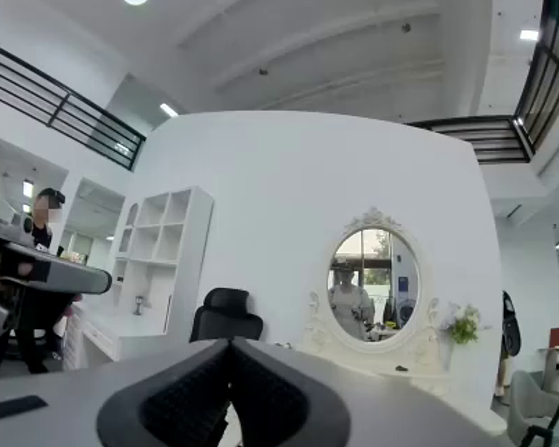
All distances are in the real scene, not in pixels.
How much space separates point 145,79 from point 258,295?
5.796 meters

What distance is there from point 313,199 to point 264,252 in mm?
470

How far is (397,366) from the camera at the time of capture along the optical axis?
80.1 centimetres

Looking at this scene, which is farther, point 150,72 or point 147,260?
point 150,72

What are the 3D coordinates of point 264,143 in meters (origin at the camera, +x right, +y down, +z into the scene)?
(-0.112, -0.701, 1.777)

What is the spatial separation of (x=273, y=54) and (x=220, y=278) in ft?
16.492

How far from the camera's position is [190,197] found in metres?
1.567

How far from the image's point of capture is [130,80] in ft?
12.039

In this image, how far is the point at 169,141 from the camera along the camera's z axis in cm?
273.3

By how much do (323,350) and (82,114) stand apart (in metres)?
4.567

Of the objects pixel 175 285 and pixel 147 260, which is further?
pixel 147 260

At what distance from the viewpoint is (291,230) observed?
53.99 inches

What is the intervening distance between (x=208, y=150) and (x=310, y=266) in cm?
169.5

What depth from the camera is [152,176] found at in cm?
254.5

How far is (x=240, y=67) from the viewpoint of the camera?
4347 mm

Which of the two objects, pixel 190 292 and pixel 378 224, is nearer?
pixel 378 224

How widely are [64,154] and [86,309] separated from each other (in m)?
2.446

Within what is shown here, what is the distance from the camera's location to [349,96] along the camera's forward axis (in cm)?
487.7

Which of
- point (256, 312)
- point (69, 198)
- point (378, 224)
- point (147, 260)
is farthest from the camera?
point (69, 198)

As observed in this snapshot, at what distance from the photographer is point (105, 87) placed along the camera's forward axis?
290.0cm

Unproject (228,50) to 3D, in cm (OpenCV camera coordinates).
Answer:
(-98.2, -403.0, 401.0)

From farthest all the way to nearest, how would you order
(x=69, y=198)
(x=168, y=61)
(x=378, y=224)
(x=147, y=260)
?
1. (x=168, y=61)
2. (x=69, y=198)
3. (x=147, y=260)
4. (x=378, y=224)

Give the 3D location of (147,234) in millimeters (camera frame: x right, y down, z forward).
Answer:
(-1203, 92, 1667)
